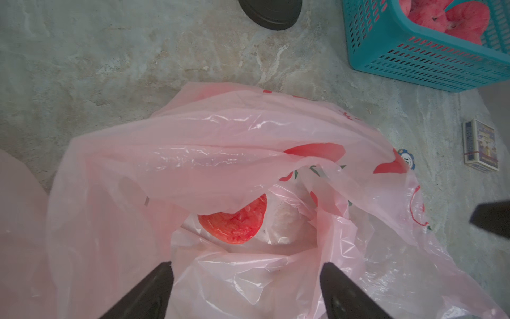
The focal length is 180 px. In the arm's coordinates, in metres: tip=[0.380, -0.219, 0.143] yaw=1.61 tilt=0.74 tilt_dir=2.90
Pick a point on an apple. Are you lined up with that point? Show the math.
Apple: pixel (234, 223)
Where the gripper would land if lowered vertically: (228, 242)
Error right in the picture ≈ 0.004 m
Error up in the picture ≈ 0.016 m
Picture right, in the arm's axes = (cos(yaw), sin(yaw)) = (cos(1.61), sin(1.61)) = (-0.039, 0.999)
Picture up, in the arm's axes = (-sin(yaw), cos(yaw)) = (-0.999, -0.039)
Move = error right × picture right + error up × picture up = 0.004 × (-0.039, 0.999) + 0.016 × (-0.999, -0.039) = (-0.016, 0.003) m
New position = tip + move = (0.380, -0.219) + (-0.016, 0.003) = (0.364, -0.216) m
Length of the move = √((-0.016)² + 0.003²) = 0.016 m
Lined up (within 0.02 m)? 0.016 < 0.02, so yes
